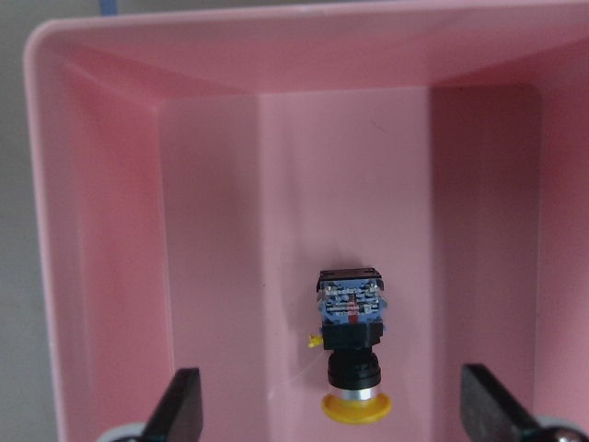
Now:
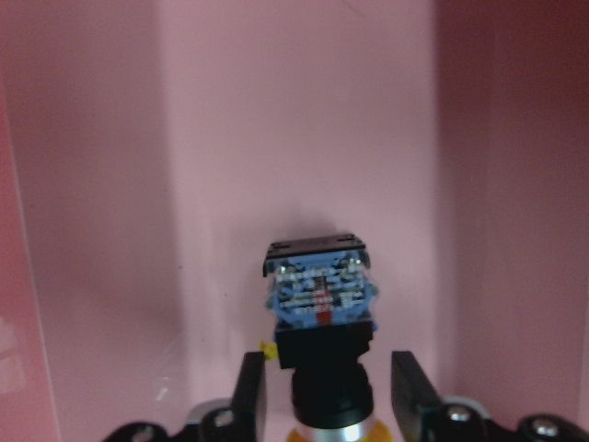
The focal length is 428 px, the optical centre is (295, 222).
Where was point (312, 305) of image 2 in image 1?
[346, 310]
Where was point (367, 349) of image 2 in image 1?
[378, 341]
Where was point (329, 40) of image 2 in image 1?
[361, 148]
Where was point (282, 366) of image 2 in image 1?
[324, 348]
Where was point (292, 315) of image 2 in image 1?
[333, 316]
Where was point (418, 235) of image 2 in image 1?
[415, 270]
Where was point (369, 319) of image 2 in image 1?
[381, 322]
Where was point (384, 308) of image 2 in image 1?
[391, 315]
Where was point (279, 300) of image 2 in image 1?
[326, 306]
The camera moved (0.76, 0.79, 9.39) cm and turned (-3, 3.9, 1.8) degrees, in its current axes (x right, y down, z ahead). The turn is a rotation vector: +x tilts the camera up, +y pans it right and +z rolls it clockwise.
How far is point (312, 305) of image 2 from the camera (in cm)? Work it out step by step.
In image 1: (346, 310)
Lens distortion: small
Corrected for the turn = (346, 310) rotated by (3, -3.9, -1.8) degrees = (319, 285)
Disparity in y = 285 - 305 = -20 px
Pixels from centre = 285 - 222 = 63 px
Depth = (focal length * move down - pixels from centre * move ahead) / disparity = (428 * 0.79 - 63 * 9.39) / (-20) = (338.12 - 591.57) / (-20) = -253.45 / (-20) = 12.7 cm
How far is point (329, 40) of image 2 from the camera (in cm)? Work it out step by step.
In image 1: (361, 148)
Lens distortion: small
Corrected for the turn = (361, 148) rotated by (3, -3.9, -1.8) degrees = (329, 124)
Disparity in y = 124 - 40 = 84 px
Pixels from centre = 124 - 222 = -98 px
Depth = (focal length * move down - pixels from centre * move ahead) / disparity = (428 * 0.79 - (-98) * 9.39) / 84 = (338.12 - (-920.22)) / 84 = 1258.34 / 84 = 15.0 cm
